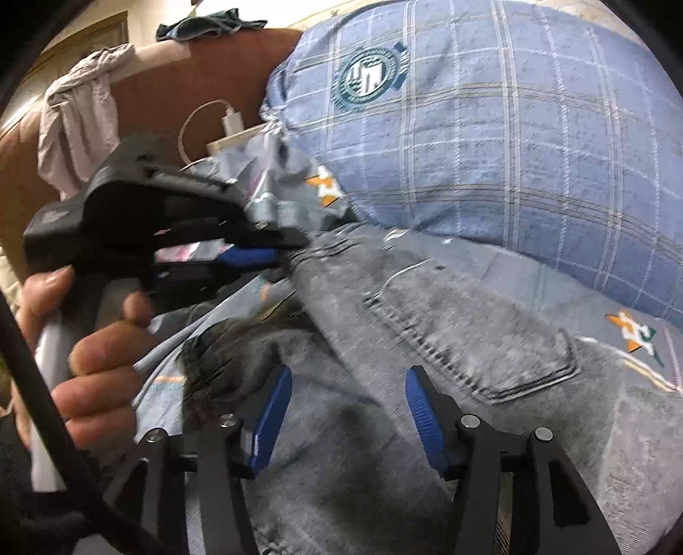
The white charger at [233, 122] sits 47 cm from the camera.
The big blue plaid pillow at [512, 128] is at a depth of 24 cm.
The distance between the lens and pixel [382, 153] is 37 cm.
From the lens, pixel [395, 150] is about 36 cm away.
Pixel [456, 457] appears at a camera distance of 6 cm.
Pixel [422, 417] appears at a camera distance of 9 cm.
